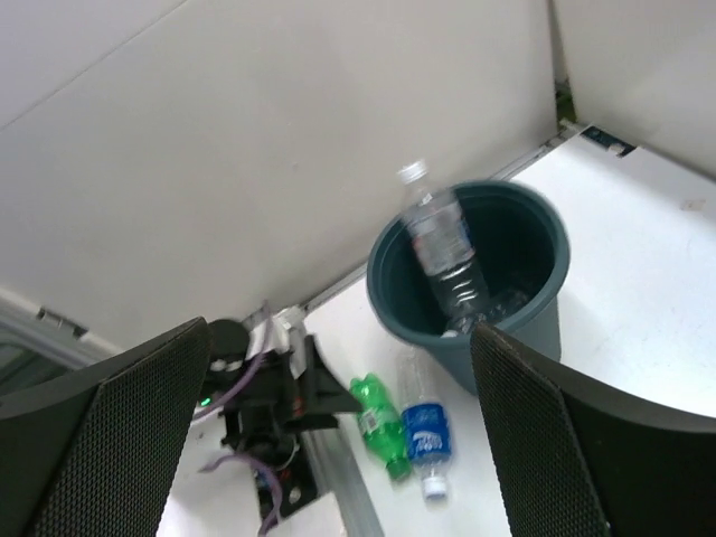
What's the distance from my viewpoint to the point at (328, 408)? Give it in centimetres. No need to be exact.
57 centimetres

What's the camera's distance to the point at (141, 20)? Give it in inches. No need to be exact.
21 inches

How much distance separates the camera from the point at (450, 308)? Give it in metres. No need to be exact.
0.57 metres

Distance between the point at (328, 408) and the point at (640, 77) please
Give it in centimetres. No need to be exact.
69 centimetres

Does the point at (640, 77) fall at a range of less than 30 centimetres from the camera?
no

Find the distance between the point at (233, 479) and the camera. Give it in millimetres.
740 millimetres

